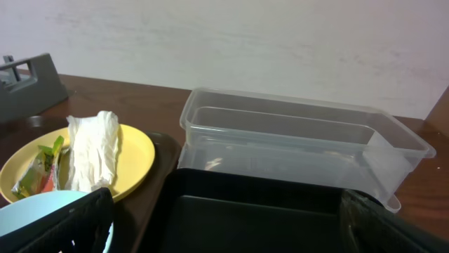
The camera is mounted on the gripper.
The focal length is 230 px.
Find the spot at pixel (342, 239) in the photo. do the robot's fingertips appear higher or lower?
higher
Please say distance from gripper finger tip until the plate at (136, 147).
304 mm
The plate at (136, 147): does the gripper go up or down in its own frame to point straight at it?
down
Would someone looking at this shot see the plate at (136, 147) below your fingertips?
no
